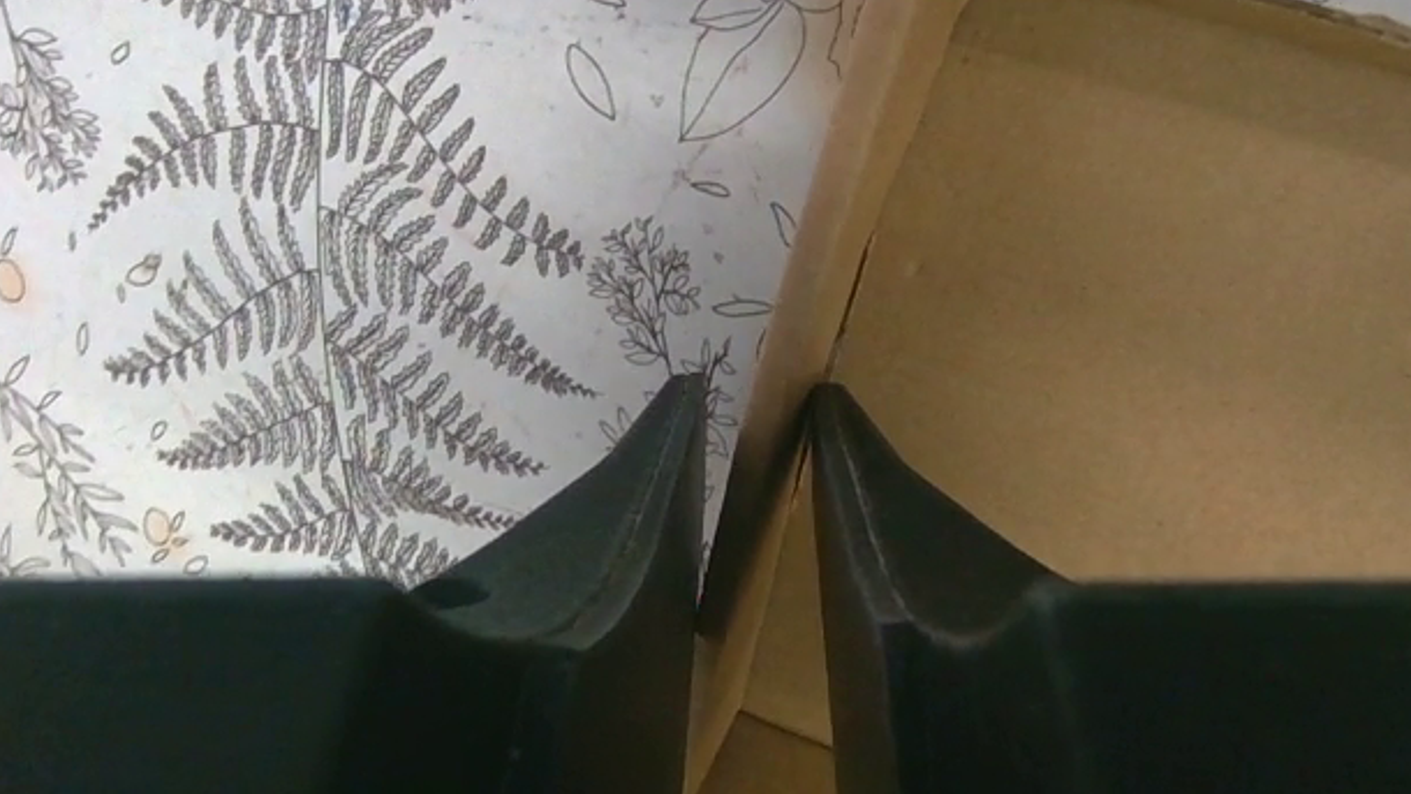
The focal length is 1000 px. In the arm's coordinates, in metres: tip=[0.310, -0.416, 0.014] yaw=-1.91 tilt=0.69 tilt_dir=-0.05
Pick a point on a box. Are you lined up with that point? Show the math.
Box: at (1268, 283)
Where the gripper would land, going straight down: (765, 398)
Error right in the picture ~ 0.069 m
Error up in the picture ~ 0.021 m
Picture right, in the arm's axes = (cos(yaw), sin(yaw)) = (cos(-1.91), sin(-1.91)) = (-0.333, -0.943)
Picture up, in the arm's axes = (-sin(yaw), cos(yaw)) = (0.943, -0.333)
Move = error right * picture right + error up * picture up = 0.069 * (-0.333, -0.943) + 0.021 * (0.943, -0.333) = (-0.003, -0.072) m
Goal = tip + move = (0.310, -0.416) + (-0.003, -0.072) = (0.307, -0.488) m
Distance to move = sqrt((-0.003)**2 + (-0.072)**2) = 0.072 m
Lined up (within 0.02 m)? 0.072 >= 0.02, so no
